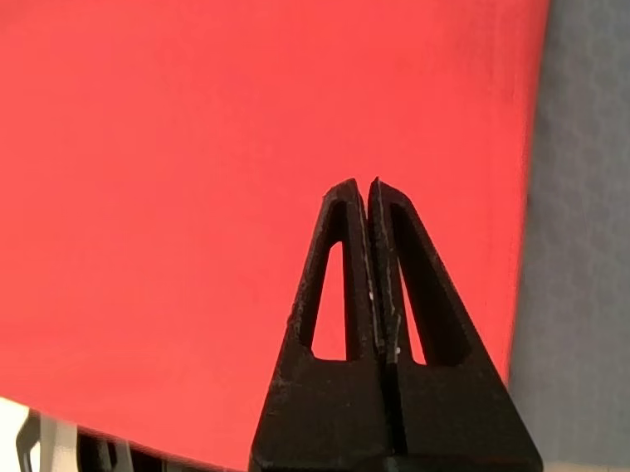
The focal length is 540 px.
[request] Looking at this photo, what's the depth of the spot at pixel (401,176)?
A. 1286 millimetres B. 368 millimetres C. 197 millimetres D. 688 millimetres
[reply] C
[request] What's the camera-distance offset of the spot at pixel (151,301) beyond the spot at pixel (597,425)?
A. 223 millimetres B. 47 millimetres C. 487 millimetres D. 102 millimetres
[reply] B
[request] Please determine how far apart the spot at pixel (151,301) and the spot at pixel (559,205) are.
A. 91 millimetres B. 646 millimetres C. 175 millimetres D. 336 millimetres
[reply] C
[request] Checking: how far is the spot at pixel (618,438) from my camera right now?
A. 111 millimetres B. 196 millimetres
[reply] B
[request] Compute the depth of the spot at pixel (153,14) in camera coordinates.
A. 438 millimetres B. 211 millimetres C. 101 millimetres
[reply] B
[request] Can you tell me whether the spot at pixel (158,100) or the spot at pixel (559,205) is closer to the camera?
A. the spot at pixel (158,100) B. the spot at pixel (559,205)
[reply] B
